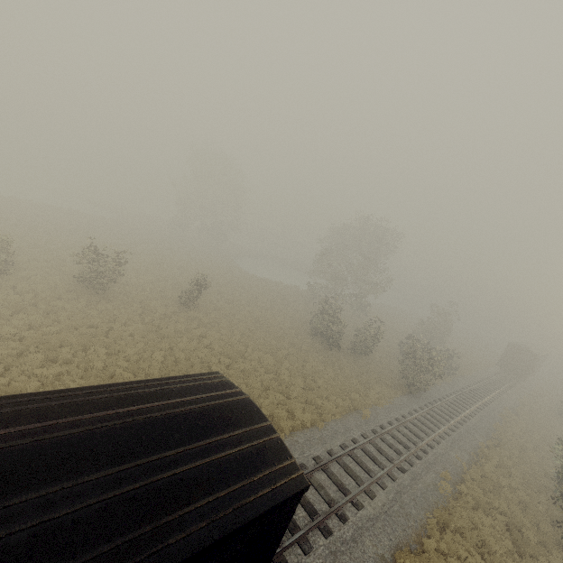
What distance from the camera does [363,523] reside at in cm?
1045

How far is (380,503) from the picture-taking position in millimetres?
11608

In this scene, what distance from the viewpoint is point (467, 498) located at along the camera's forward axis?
46.0 feet

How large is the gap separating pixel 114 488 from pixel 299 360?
1976 cm

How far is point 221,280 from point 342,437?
83.4 ft

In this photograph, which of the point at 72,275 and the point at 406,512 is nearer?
the point at 406,512

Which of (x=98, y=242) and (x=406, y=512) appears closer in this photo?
(x=406, y=512)

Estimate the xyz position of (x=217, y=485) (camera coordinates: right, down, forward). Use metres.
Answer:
(-0.97, 3.13, 4.38)

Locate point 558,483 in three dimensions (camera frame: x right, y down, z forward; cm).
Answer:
(1620, 1180, 1688)

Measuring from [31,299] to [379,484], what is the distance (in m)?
20.7

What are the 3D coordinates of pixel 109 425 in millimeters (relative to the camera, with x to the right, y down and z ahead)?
(-2724, 2285, 4540)

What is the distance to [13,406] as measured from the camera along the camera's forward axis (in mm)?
4439

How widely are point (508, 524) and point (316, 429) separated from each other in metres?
10.1

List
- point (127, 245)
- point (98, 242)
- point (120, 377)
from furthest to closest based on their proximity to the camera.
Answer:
point (127, 245) → point (98, 242) → point (120, 377)

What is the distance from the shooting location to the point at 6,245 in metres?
18.4

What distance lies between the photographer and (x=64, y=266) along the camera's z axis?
2321 centimetres

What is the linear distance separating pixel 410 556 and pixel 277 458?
9158 millimetres

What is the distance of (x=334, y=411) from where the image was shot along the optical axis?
17042mm

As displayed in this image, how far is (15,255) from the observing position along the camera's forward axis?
21.8 metres

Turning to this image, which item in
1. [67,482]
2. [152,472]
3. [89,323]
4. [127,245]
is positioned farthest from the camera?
[127,245]

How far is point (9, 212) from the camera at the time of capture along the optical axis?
102ft

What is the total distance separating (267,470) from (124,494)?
226 cm

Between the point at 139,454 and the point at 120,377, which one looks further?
the point at 120,377
